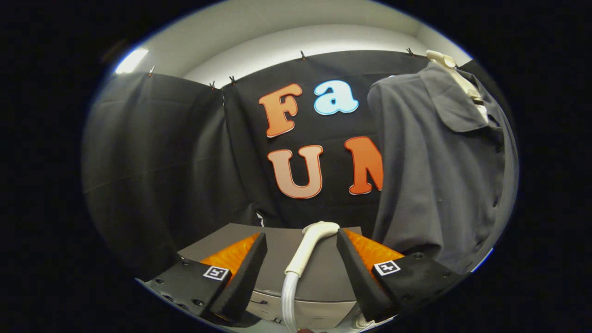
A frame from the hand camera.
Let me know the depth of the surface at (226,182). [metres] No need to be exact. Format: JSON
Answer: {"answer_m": 0.85}
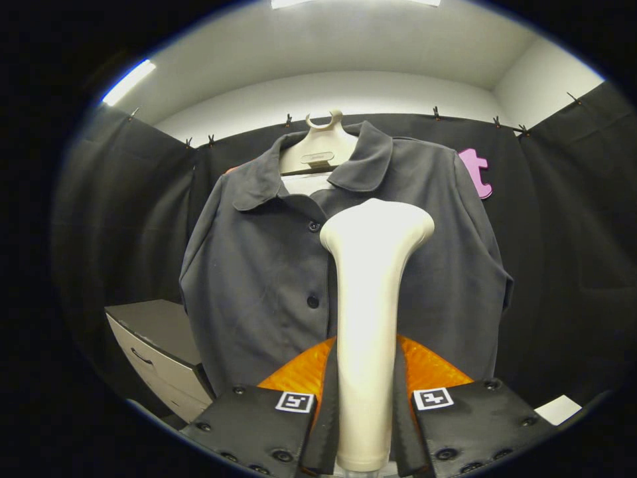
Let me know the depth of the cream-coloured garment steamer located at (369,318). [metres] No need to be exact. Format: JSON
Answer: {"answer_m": 0.11}
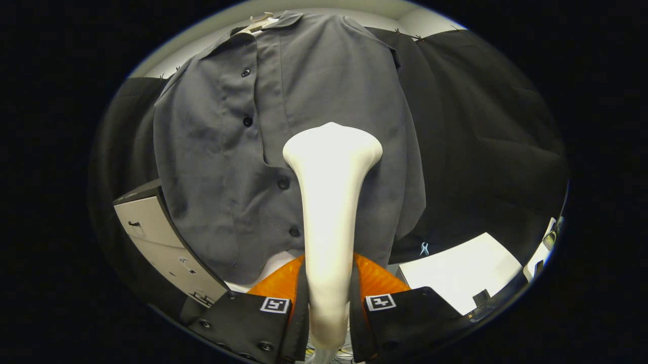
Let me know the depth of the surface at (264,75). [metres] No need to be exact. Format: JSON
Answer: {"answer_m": 0.17}
